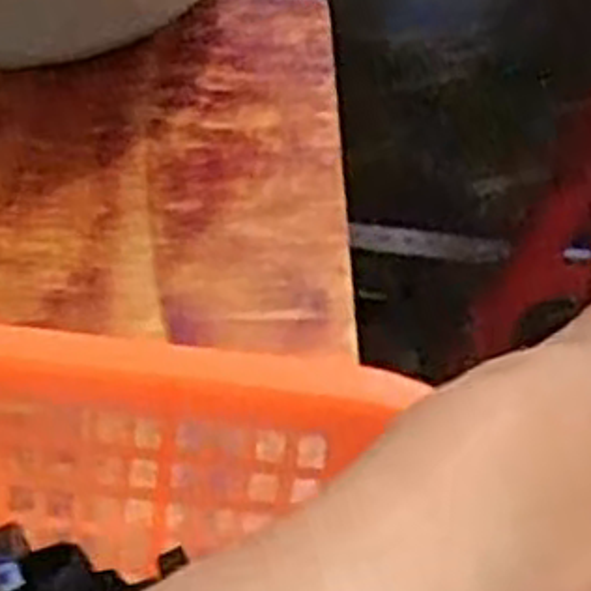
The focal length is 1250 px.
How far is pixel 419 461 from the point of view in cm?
19.3

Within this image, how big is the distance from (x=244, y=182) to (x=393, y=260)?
33.53 inches

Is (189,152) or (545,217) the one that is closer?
(189,152)

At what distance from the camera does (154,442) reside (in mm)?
294

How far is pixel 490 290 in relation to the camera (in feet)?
4.376

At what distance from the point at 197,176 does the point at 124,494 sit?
0.659 feet

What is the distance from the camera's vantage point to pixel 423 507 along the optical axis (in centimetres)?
18.1

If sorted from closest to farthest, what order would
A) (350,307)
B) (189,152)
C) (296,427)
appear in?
1. (296,427)
2. (350,307)
3. (189,152)

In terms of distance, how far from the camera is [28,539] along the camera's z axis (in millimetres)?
306

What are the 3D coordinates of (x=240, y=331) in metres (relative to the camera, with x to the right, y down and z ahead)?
(-0.019, 0.012, 0.427)

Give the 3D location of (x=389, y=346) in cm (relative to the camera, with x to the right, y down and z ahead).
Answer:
(9.8, 5.3, 134.8)

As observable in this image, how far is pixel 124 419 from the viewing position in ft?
0.952

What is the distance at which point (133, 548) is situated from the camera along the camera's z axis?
12.14 inches

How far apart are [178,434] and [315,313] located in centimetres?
15.0

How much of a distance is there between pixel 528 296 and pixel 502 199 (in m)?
0.111

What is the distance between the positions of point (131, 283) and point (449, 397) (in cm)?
23.7

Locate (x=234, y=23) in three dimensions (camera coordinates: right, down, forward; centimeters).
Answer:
(-2.7, -12.3, 56.2)

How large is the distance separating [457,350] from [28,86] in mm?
919

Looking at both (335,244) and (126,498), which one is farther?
(335,244)

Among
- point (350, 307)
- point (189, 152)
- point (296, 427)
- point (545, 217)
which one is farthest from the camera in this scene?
point (545, 217)

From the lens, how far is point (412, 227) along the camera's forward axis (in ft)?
4.279

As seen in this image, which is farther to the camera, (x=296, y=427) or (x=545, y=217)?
(x=545, y=217)

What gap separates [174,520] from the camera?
30.6 centimetres
